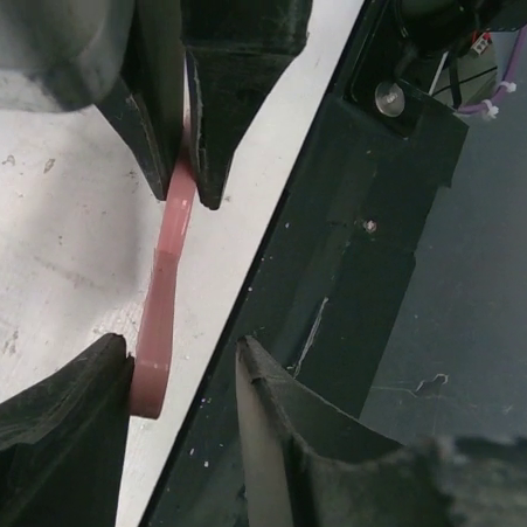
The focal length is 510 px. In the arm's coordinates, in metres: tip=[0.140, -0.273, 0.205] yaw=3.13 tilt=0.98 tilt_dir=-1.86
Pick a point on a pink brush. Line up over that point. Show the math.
Pink brush: at (154, 349)
Spot straight below the gripper: (82, 323)
Gap right in the image: about -0.012 m (measured parallel to the ground, though from here the point appears right of the landing spot)
Gap up in the image: about 0.000 m
Image right, in the arm's axes = (cos(yaw), sin(yaw)) = (cos(3.13), sin(3.13)) = (-1.000, 0.012)
Image up, in the arm's axes = (-sin(yaw), cos(yaw)) = (-0.012, -1.000)
Move = gap right * image right + gap up * image up = -0.012 * (-1.000, 0.012) + 0.000 * (-0.012, -1.000) = (0.012, 0.000) m
New position = tip + move = (0.140, -0.273) + (0.012, 0.000) = (0.152, -0.273) m
Distance to move = sqrt(0.012^2 + 0.000^2) = 0.012 m
Lined up before moving (within 0.02 m)? 0.012 < 0.02, so yes
